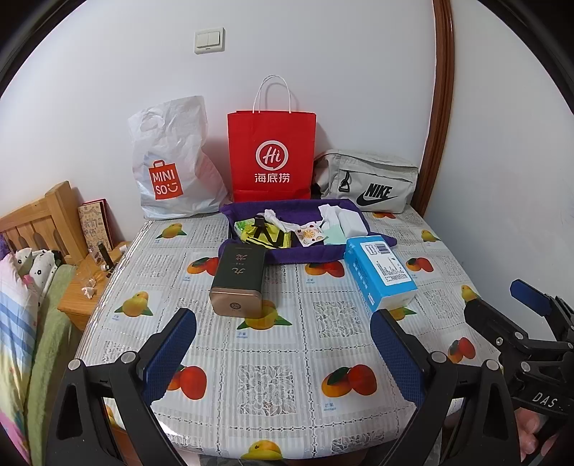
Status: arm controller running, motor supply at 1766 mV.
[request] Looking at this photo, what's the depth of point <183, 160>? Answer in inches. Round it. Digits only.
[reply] 18
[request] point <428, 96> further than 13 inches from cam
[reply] yes
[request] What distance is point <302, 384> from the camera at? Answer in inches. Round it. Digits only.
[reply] 11
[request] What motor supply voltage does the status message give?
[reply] The motor supply is at 1766 mV.
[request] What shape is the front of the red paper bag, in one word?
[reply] Rectangular
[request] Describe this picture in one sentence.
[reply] A table with a fruit-patterned cover stands against a pale wall, holding bags, boxes and a purple tray of small items, with black gripper parts at the edges of the view.
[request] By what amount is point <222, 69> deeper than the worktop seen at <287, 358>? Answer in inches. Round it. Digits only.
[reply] 7
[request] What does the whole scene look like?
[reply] A table covered in a fruit print stands against a plain pale wall, with a white plastic bag, a red paper bag and a white bag marked NIKE lined up at the back. In front of them are a purple tray of mixed items, a dark box and a blue and white box. Part of a bed and a small wooden surface are on the left, and black mechanical parts reach in from the lower edges.
